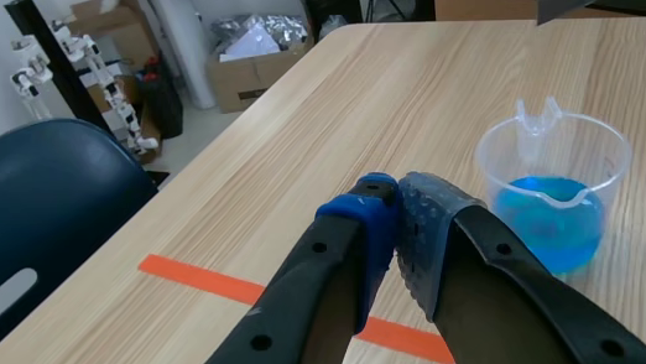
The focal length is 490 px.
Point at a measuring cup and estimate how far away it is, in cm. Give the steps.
Location: (553, 167)
Edges: (505, 122), (605, 222)
Size in the image = sqrt((605 - 505)^2 + (222 - 122)^2) = 141 px
Actual size: about 9.4 cm
Distance = focal length * actual size / size in the image = 490 * 9.4 / 141 = 32.7 cm
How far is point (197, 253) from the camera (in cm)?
43.7
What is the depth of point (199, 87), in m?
2.32
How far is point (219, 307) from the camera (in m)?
0.38
